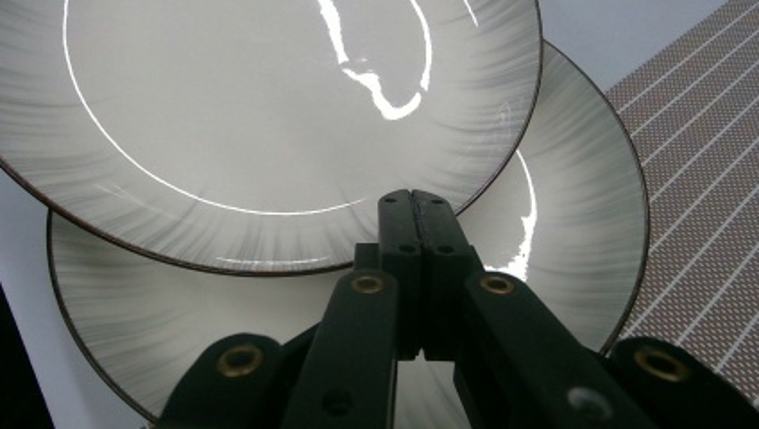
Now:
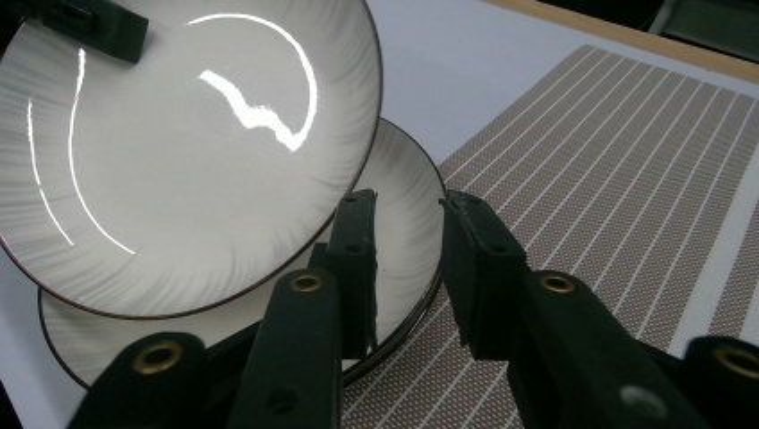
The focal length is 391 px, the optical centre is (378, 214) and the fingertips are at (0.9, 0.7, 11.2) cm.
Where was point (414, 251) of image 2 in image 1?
[582, 234]
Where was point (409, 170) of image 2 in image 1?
[571, 111]
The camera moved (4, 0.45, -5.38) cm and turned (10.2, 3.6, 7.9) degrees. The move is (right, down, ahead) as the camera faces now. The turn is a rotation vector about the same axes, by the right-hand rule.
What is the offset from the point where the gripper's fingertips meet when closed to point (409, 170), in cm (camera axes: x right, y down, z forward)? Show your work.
Same point in image 1: (571, 111)
Lens distortion: small
With the camera's turn undone = (571, 111) rotated by (-10.2, -3.6, -7.9) degrees = (525, 162)
Parallax in x = 525 − 409 = 116 px
Pixels from centre = 525 − 378 = 147 px
Depth = (focal length × move right − pixels from centre × move ahead) / parallax = (391 × 4 − 147 × (-5.38)) / 116 = (1564 − (-790.86)) / 116 = 2354.86 / 116 = 20.3 cm
Right of the camera = (x − centre x) × depth / focal length = (409 − 378) × 20.3 / 391 = 1.6 cm
Down from the camera = (y − centre y) × depth / focal length = (170 − 214) × 20.3 / 391 = -2.3 cm
Offset = (right, down, depth) − fingertips = (1.6, -2.3, 20.3) − (0.9, 0.7, 11.2) = (0.7, -3.0, 9.1) cm
Between the fingers? no
